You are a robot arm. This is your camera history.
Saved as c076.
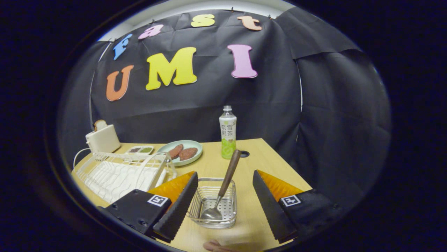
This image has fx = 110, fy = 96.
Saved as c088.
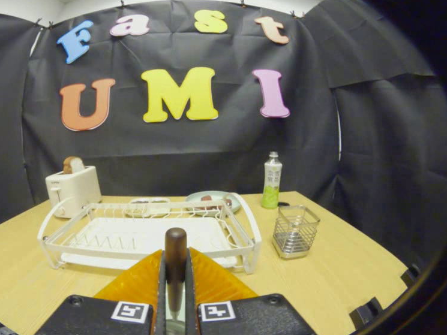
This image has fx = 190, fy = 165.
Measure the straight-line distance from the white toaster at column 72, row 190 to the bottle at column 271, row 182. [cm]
Approximately 65.0 centimetres
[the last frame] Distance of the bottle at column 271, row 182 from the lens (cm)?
Approximately 64.8 centimetres
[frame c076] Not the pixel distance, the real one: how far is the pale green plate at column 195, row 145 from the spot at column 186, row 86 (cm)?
Approximately 38.1 centimetres
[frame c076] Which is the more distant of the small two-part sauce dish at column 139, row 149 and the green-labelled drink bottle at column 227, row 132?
The small two-part sauce dish
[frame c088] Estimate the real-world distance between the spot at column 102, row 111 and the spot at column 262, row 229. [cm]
Approximately 87.9 centimetres
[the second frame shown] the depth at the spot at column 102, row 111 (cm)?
Approximately 75.1 centimetres
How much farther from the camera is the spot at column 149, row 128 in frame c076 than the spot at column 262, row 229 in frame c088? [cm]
10.7 centimetres
